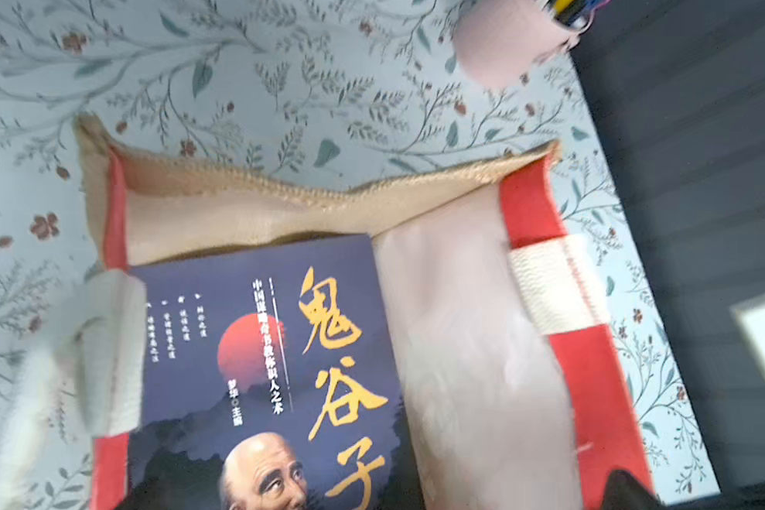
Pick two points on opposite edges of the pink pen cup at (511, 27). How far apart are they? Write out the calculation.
True size ≈ 10.3 cm
Edges: (465, 71), (537, 4)
Size in pixels = sqrt((537 - 465)^2 + (71 - 4)^2) = 98 px
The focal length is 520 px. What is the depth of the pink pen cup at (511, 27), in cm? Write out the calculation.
Distance = focal length * true size / size in pixels = 520 * 10.3 / 98 = 54.7 cm
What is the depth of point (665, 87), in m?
0.611
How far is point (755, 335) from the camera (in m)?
0.178
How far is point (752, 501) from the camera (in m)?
0.193
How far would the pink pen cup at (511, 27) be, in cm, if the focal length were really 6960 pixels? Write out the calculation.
Distance = focal length * true size / size in pixels = 6960 * 10.3 / 98 = 731.5 cm
